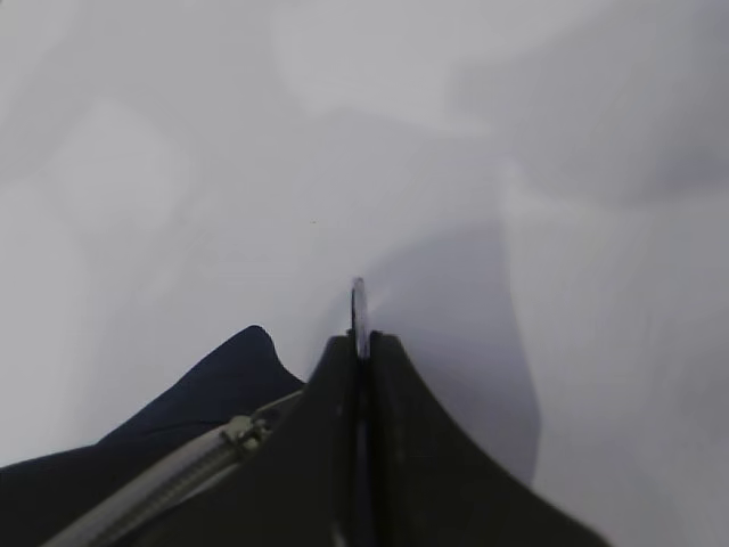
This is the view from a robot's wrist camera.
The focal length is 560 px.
Point <472, 435> has a depth from the camera of 0.243 m.
Point <111, 362> sits 0.343 m from the camera.
The distance of point <156, 290> from point <611, 501> is about 0.268 m.
Straight-line distance, point <472, 435> to point <689, 348>: 0.093 m.
In the real scene, point <629, 416> and point <205, 238> are separated by 0.244 m, point to point.
Looking through the camera, point <156, 290> is about 0.346 m away.
Point <689, 348> has a depth from the camera of 0.217 m.
The depth of point <629, 416> is 0.220 m.
